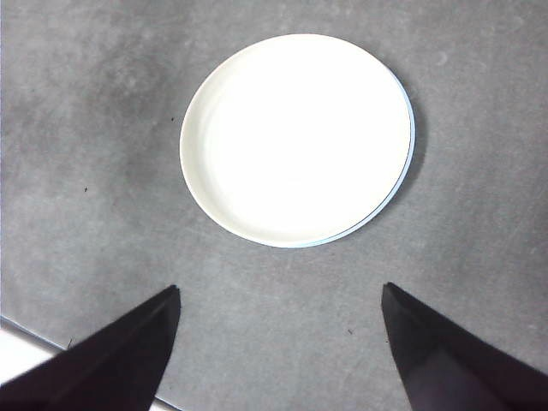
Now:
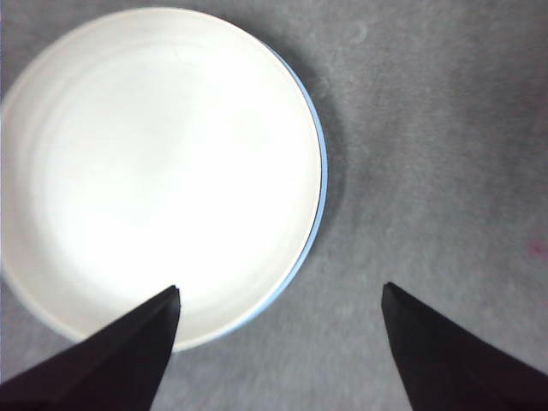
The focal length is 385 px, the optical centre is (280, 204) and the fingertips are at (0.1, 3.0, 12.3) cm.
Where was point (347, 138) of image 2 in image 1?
[428, 126]
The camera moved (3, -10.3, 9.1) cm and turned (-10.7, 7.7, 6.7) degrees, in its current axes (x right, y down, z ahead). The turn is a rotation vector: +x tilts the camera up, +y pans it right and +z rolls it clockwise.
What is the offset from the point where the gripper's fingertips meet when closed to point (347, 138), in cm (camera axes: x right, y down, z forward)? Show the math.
In image 1: (428, 126)
Lens distortion: small
With the camera's turn undone = (428, 126) rotated by (10.7, -7.7, -6.7) degrees = (364, 38)
Parallax in y = 38 − 138 = -100 px
Pixels from centre = 38 − 204 = -166 px
Depth = (focal length × move down − pixels from centre × move ahead) ÷ parallax = (385 × (-10.3) − (-166) × 9.1) ÷ (-100) = (-3965.5 − (-1510.6)) ÷ (-100) = -2454.9 ÷ (-100) = 24.5 cm
Right of the camera = (x − centre x) × depth ÷ focal length = (347 − 280) × 24.5 ÷ 385 = 4.3 cm
Down from the camera = (y − centre y) × depth ÷ focal length = (138 − 204) × 24.5 ÷ 385 = -4.2 cm
From the fingertips = (right, down, depth) − fingertips = (4.3, -4.2, 24.5) − (0.1, 3.0, 12.3) = (4.2, -7.2, 12.2) cm
Between the fingers? no
